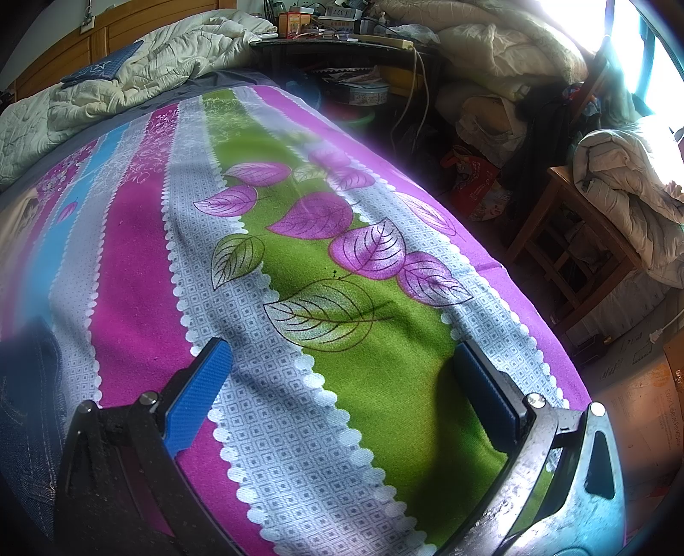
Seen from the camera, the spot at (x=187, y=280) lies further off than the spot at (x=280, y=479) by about 4.7 cm.
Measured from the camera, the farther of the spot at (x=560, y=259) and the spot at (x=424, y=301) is the spot at (x=560, y=259).
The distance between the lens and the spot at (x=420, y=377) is 9.3 cm.
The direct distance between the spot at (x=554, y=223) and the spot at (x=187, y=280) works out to 100.8 cm.
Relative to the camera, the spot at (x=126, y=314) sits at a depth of 10.1 cm.
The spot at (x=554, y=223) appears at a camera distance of 67.7 cm.
